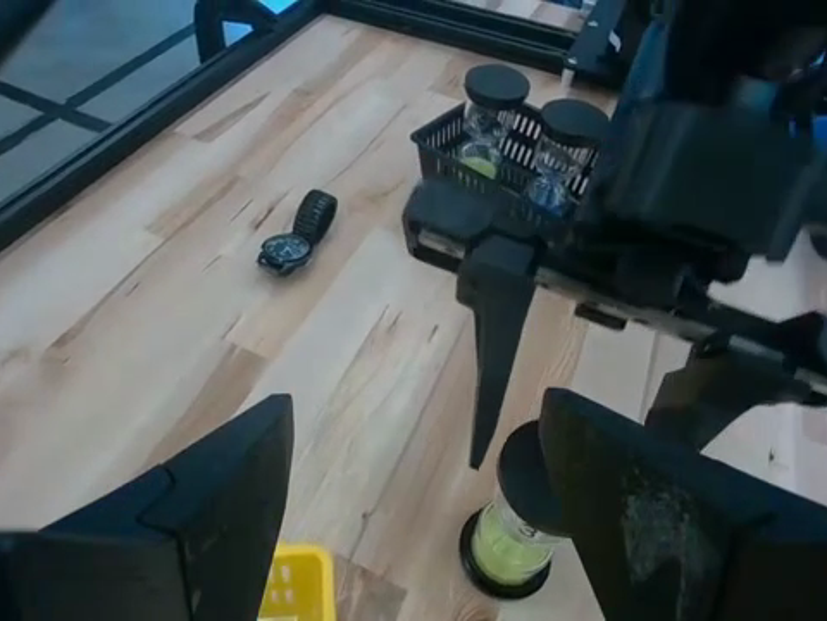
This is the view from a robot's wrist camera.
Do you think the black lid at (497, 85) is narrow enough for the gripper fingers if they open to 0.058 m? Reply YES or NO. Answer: YES.
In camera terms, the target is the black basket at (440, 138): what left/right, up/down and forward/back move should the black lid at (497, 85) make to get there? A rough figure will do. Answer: Left by 0.03 m, then down by 0.02 m, then forward by 0.05 m.
